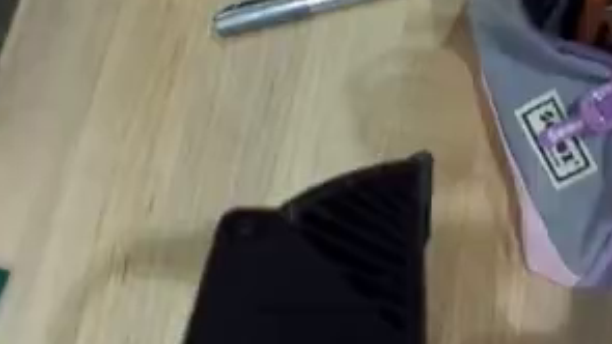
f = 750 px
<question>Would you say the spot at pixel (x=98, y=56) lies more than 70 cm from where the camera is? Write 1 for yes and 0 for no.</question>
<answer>0</answer>
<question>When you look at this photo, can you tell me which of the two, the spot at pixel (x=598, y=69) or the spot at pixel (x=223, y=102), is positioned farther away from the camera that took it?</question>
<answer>The spot at pixel (x=223, y=102)</answer>
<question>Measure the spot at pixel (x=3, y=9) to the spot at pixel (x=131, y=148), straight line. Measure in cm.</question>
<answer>8.8 cm</answer>
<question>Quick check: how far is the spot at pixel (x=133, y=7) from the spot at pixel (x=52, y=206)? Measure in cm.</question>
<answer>10.2 cm</answer>
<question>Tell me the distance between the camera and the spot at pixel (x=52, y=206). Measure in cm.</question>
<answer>36.9 cm</answer>
